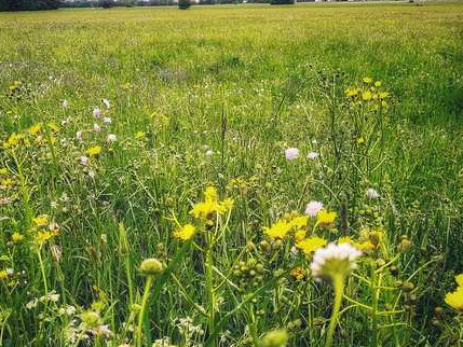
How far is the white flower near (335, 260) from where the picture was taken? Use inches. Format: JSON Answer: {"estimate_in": 12.0}
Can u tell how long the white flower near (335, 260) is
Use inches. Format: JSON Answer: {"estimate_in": 1.2}
